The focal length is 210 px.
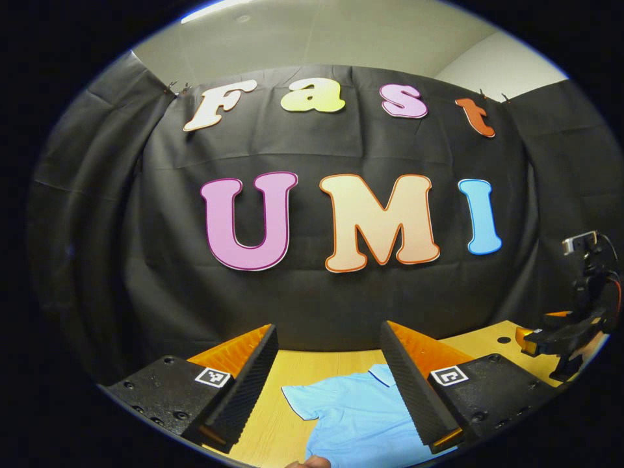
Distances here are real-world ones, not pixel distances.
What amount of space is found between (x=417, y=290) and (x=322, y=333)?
31.3 centimetres

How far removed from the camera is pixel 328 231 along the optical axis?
1.809 feet

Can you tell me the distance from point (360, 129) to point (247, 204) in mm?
456

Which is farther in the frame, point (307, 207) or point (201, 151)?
point (201, 151)

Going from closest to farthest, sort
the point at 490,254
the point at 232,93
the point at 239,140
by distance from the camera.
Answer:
1. the point at 490,254
2. the point at 239,140
3. the point at 232,93

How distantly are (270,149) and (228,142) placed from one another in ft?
0.578

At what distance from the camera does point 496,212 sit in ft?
1.637

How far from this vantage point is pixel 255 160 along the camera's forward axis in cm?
59.6

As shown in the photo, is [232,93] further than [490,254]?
Yes

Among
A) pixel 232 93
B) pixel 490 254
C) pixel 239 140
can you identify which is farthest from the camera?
pixel 232 93

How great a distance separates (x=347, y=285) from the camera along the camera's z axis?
0.537m

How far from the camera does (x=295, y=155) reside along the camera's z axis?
0.590m

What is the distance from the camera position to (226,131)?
63.5 cm

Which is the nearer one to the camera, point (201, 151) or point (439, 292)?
point (439, 292)

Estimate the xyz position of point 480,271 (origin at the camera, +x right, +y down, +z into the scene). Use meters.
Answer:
(0.531, 0.134, 0.489)

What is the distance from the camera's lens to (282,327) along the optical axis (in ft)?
1.836

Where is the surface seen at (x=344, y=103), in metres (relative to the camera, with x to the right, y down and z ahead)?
(0.109, -0.550, 0.623)

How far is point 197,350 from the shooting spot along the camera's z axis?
0.548m

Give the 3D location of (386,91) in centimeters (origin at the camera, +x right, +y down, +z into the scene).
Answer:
(28.8, -67.0, 62.5)

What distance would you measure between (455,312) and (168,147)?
1270mm

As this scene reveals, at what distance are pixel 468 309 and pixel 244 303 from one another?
2.349 ft

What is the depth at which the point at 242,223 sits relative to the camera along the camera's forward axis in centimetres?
57.6

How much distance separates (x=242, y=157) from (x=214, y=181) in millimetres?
124
